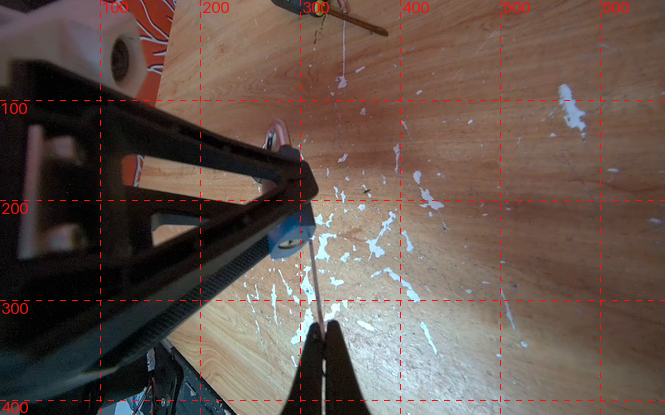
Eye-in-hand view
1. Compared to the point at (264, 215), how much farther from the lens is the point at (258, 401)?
16.6 centimeters
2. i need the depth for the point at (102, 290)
4.5 centimeters
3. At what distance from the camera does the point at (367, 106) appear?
21.7 centimeters
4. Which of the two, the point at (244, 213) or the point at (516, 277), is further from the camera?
The point at (516, 277)
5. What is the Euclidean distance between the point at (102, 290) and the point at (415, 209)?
17.5 centimeters
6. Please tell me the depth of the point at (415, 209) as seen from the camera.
17.8 centimeters
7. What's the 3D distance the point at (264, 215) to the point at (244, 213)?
0.6 centimeters
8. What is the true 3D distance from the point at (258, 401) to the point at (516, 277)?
25.9 centimeters
